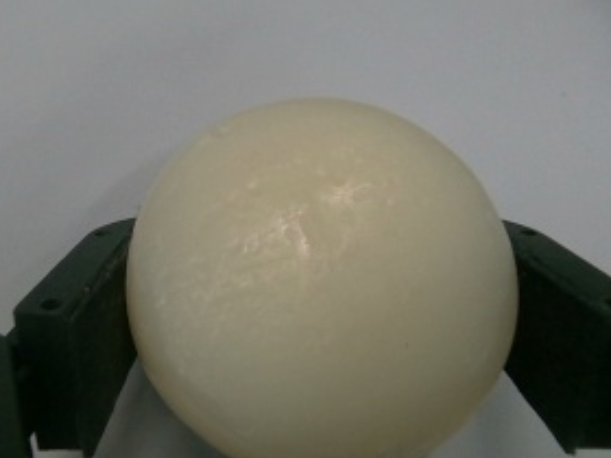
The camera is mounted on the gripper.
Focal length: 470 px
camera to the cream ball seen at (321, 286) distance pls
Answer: 6.6 centimeters
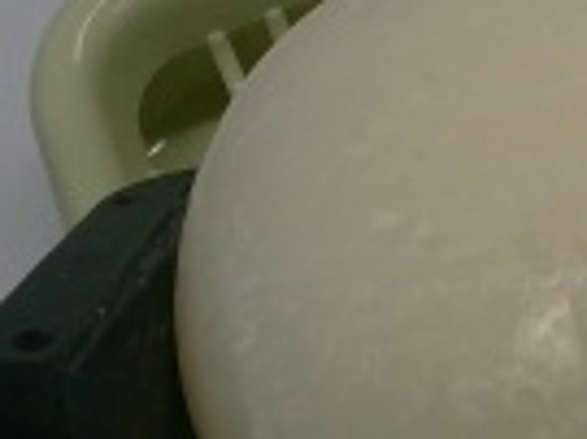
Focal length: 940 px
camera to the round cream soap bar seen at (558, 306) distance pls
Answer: 6.5 centimeters
